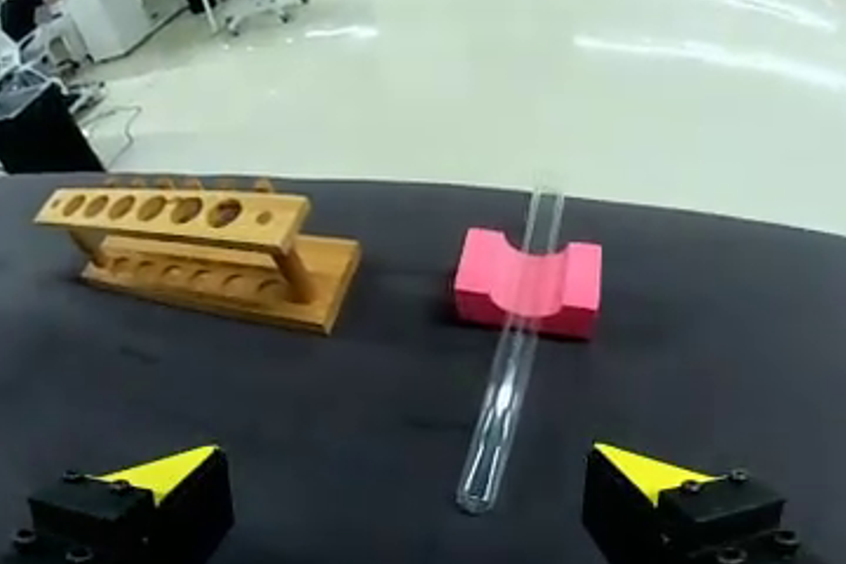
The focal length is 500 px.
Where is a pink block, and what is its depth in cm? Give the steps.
Position in the image: (553, 290)
Endpoints: (458, 273), (600, 293)
Size in the image = √((600 − 458)² + (293 − 273)²) = 143 px
Physical size ≈ 7.8 cm
Distance from the camera = focal length × physical size / size in the image = 500 × 7.8 / 143 = 27.3 cm
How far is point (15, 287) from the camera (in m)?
0.377
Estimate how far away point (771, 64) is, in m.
1.902
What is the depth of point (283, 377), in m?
0.287
